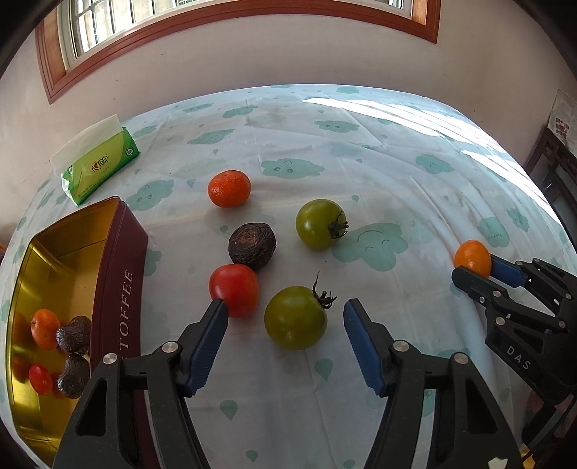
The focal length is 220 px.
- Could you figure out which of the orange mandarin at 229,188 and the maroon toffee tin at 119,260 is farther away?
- The orange mandarin.
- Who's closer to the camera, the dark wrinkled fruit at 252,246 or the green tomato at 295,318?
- The green tomato.
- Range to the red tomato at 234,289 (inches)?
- 4.9 in.
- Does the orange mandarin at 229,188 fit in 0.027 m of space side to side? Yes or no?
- No.
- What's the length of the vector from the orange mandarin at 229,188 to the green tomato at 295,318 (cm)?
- 12.2 cm.
